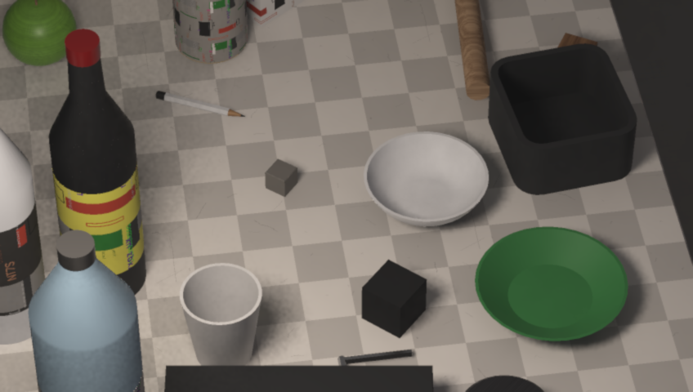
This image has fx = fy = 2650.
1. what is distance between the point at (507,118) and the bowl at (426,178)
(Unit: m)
I'd say 0.10 m.
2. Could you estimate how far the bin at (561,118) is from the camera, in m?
Approximately 2.62 m.
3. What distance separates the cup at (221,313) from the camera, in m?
Approximately 2.42 m.
